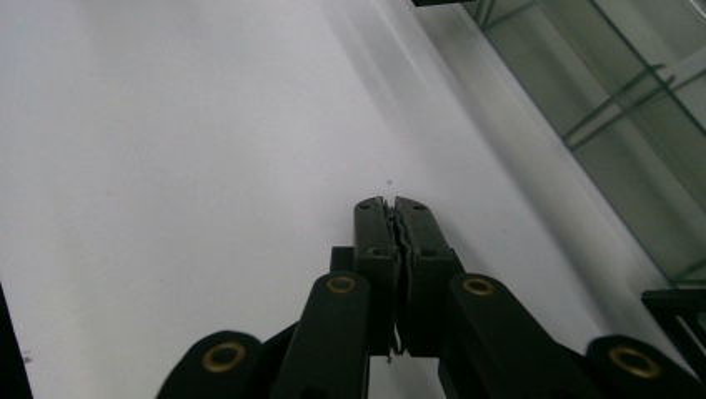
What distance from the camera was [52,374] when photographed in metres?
0.113

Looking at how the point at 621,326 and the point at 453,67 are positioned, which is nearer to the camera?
the point at 621,326

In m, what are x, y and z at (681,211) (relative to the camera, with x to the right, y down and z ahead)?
(0.095, 0.004, 0.104)

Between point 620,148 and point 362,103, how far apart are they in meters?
0.081

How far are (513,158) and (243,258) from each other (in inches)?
3.55

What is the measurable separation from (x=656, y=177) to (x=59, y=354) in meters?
0.192

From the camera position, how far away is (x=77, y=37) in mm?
140

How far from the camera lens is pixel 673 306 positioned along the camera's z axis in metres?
0.087

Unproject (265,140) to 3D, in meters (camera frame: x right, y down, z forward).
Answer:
(-0.029, -0.020, 0.122)

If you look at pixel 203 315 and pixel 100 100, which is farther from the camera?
pixel 100 100

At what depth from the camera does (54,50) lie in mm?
140

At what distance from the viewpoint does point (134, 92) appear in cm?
13.2

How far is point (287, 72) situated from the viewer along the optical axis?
0.416 ft

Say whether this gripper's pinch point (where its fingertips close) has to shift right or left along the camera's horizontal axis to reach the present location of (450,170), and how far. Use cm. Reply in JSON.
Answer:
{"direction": "right", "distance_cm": 2.2}

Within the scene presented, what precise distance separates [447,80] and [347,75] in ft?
0.110

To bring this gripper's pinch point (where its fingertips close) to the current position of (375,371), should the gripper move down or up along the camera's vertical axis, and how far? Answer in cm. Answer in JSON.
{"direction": "down", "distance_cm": 4.2}

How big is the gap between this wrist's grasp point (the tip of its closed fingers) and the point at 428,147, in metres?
0.028

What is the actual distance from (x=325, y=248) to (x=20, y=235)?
0.353ft

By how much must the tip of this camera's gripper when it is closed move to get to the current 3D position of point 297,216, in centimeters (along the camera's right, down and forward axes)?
(-2.6, -0.1, 0.3)

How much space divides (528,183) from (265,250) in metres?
0.084

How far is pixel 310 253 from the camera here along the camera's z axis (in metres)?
0.112

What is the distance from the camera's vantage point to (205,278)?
0.375 feet

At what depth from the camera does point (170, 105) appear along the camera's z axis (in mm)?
129

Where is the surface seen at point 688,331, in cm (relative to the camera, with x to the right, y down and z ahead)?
(8.1, 3.2, 8.7)
